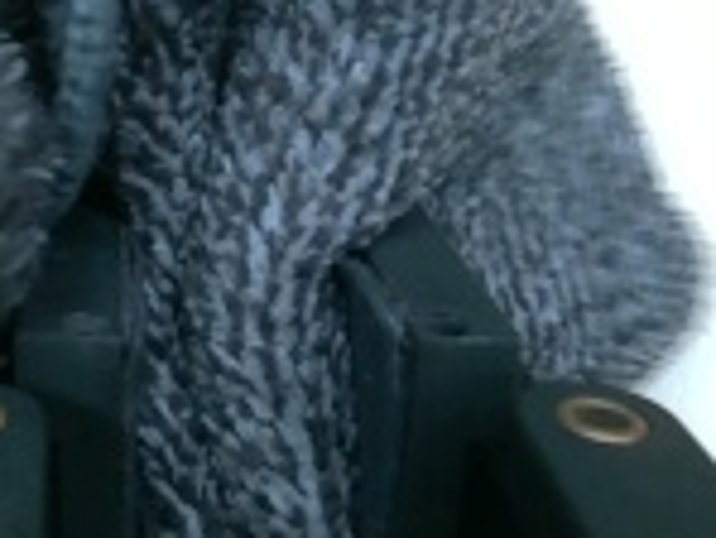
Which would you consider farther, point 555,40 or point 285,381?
point 555,40

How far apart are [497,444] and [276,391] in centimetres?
1.6

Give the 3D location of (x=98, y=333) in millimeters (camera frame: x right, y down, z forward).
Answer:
(-18, 5, 71)

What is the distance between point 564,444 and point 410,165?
0.087ft

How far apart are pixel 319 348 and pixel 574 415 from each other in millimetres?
19

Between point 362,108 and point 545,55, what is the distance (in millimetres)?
41

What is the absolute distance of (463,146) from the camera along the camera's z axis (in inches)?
4.01

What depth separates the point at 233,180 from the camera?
8.2 centimetres

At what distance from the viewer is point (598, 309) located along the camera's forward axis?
0.11m

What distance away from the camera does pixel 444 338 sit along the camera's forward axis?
75 millimetres

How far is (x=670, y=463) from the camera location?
0.07 m

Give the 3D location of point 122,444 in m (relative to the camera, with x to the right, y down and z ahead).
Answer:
(-0.016, 0.012, 0.073)

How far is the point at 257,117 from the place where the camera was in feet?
0.27

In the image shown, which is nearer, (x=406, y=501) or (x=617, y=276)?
(x=406, y=501)

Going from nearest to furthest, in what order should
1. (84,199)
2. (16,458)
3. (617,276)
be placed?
(16,458) → (84,199) → (617,276)

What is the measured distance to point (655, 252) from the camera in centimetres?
12.2

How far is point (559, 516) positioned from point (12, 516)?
0.03 meters

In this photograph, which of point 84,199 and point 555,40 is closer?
point 84,199

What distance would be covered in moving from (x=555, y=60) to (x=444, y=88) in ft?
0.12

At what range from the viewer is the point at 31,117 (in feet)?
0.26

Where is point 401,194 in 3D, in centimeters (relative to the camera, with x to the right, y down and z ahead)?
(0.3, -0.6, 8.8)

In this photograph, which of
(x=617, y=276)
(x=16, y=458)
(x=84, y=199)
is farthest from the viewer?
(x=617, y=276)

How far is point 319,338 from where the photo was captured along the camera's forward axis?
3.27 inches
